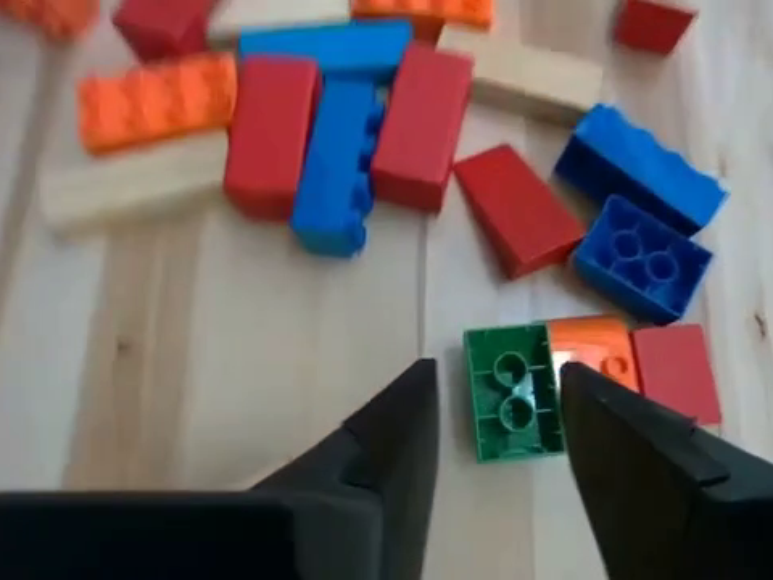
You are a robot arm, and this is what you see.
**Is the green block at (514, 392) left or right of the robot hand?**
right

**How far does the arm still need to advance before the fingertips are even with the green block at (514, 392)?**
about 7.0 cm

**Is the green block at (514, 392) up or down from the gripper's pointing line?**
down

